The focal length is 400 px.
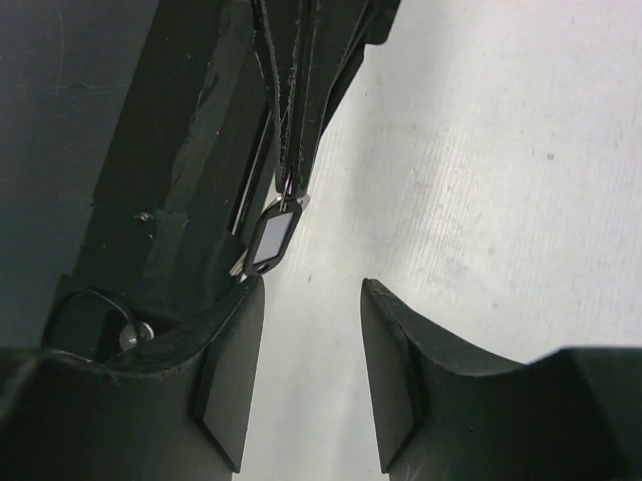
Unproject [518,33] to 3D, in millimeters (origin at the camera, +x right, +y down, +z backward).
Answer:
(173, -178, -338)

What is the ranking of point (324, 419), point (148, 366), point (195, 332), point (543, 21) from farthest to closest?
point (543, 21), point (324, 419), point (195, 332), point (148, 366)

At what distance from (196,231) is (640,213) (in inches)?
14.39

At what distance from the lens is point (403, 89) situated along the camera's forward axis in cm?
34.2

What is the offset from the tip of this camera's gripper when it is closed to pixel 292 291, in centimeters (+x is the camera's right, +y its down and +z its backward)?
(-1.9, 2.5, -18.2)

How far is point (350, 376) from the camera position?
318 millimetres

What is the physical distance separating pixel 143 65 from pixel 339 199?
228mm

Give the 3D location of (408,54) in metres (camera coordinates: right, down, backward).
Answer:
(0.079, -0.163, -0.346)

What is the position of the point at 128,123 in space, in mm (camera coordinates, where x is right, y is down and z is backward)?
(-176, -107, -364)

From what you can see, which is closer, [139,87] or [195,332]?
[195,332]

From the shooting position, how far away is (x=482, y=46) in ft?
1.12

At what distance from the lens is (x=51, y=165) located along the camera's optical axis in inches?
14.47

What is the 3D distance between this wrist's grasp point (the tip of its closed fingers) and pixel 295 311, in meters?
0.18

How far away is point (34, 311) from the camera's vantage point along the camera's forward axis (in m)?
0.35

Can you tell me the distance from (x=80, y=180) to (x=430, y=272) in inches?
12.78

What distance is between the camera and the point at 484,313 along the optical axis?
0.31 m

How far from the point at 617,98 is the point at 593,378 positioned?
389 mm

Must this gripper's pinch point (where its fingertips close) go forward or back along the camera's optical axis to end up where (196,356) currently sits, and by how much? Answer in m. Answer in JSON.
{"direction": "back", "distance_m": 0.073}

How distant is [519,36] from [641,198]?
168mm

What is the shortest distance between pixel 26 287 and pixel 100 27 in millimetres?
257

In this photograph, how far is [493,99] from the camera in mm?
334

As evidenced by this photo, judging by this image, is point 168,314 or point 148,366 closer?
point 148,366

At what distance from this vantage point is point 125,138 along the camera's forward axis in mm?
363

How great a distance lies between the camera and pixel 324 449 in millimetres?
313

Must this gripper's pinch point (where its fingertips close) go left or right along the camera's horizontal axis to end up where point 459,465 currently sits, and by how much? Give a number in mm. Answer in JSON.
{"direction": "right", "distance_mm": 24}

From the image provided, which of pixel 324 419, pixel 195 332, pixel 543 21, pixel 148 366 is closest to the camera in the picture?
pixel 148 366

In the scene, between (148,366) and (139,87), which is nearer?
(148,366)
